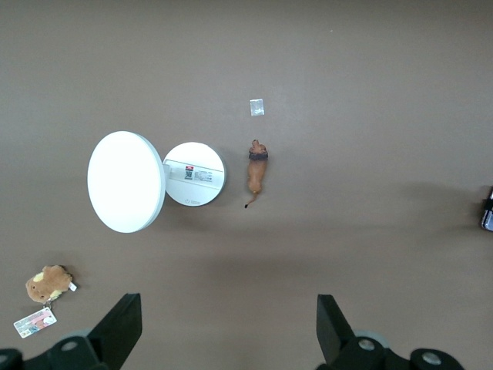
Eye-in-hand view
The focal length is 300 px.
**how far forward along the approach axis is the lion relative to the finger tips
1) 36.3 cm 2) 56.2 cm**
1)

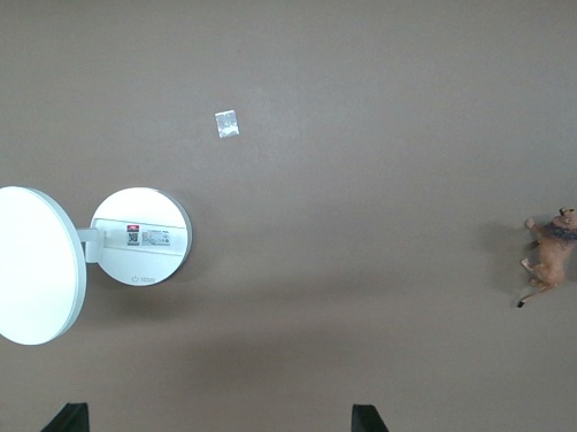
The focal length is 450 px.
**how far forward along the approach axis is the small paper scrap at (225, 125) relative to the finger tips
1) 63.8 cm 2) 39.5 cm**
2)

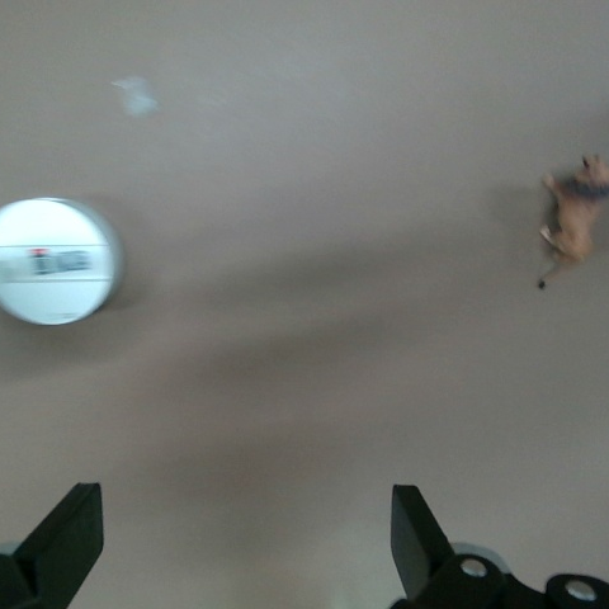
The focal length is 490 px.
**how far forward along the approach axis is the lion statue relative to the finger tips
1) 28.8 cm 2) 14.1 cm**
1)

